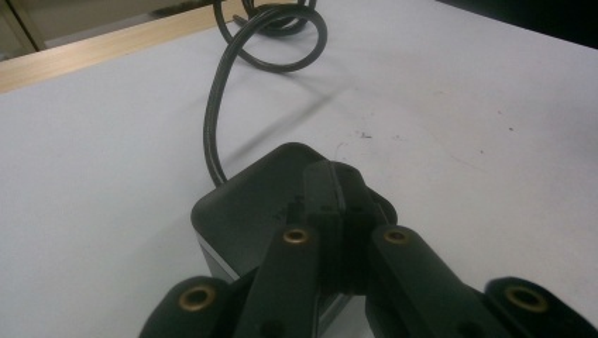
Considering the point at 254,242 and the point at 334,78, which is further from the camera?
the point at 334,78

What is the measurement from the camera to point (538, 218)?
7.45 inches

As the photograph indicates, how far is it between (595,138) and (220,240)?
0.307 m

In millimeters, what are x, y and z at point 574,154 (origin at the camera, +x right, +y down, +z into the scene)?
(211, -12, 233)

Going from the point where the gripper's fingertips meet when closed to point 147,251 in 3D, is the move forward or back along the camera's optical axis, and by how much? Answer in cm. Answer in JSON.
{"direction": "forward", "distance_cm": 4.4}

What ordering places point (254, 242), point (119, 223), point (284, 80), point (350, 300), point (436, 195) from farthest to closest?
point (284, 80) → point (436, 195) → point (119, 223) → point (350, 300) → point (254, 242)

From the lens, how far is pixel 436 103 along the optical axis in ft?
0.868

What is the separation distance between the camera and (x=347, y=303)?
0.476ft

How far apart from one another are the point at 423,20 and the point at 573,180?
0.854 ft

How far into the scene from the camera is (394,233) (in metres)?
0.073

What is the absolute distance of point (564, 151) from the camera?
0.766 feet

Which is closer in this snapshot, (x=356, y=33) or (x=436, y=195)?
(x=436, y=195)

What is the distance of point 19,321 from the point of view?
13.2 centimetres

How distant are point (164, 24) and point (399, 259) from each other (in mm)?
410

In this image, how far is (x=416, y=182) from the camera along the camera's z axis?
0.202 metres

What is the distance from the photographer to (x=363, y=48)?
324mm

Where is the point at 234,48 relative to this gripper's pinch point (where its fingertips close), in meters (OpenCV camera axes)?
(-0.046, -0.076, 0.059)

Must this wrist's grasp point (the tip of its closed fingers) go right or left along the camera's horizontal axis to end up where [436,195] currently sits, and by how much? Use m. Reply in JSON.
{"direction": "right", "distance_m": 0.079}

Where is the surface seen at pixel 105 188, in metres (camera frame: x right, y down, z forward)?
(-0.116, 0.011, 0.182)

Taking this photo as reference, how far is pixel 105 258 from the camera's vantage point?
6.05 inches

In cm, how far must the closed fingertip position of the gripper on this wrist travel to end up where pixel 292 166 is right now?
1.7

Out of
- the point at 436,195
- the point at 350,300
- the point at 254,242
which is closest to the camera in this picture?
the point at 254,242

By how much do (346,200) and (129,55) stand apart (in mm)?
284

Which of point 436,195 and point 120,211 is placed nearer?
point 120,211

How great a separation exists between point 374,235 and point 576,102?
0.327 m

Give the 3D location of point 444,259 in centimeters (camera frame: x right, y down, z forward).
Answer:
(8.0, 5.0, 16.6)
